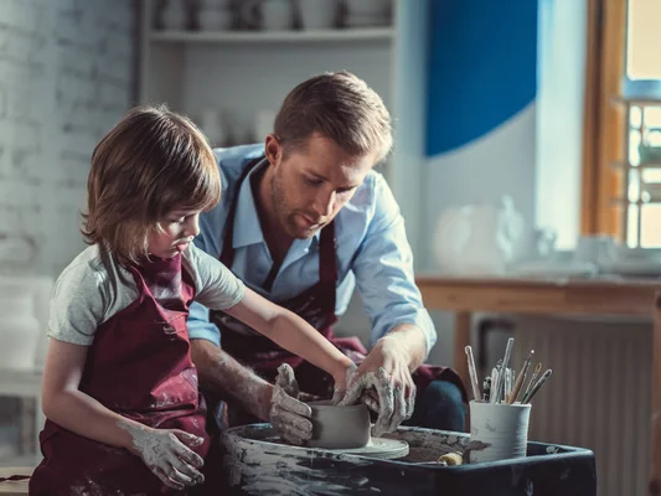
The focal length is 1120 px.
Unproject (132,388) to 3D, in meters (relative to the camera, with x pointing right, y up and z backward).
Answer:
(-0.29, -0.21, -1.64)

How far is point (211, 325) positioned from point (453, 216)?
5.35 ft

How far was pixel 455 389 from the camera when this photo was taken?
2.08 meters

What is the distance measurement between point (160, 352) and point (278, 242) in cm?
57

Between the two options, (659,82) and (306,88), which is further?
(659,82)

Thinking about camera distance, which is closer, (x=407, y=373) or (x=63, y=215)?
(x=407, y=373)

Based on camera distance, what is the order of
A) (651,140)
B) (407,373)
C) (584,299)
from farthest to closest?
1. (651,140)
2. (584,299)
3. (407,373)

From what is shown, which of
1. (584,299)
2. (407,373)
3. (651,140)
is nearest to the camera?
(407,373)

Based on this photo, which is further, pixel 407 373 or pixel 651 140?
pixel 651 140

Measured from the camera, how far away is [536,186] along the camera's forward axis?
373 centimetres

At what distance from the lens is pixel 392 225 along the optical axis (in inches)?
89.6

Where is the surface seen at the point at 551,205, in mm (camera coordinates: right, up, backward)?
(744, 144, -3794)

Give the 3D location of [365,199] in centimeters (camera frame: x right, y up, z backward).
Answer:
(7, 10, -222)

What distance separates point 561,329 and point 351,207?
5.48ft

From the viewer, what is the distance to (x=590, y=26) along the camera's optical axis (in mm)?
3825

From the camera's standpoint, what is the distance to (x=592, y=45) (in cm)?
383

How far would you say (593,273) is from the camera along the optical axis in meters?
3.43

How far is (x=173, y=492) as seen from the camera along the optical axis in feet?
5.32

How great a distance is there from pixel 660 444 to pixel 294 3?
191 cm

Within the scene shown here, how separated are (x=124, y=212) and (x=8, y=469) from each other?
0.56 meters

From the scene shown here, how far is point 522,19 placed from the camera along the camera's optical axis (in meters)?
3.74

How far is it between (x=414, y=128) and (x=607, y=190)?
0.69 m

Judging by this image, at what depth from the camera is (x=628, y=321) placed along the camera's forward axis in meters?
3.61
